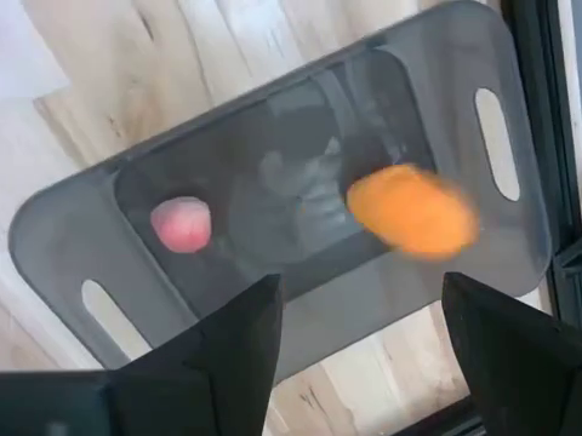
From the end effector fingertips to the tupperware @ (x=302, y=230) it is 13.6 cm.
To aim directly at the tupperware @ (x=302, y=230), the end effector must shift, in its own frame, down.
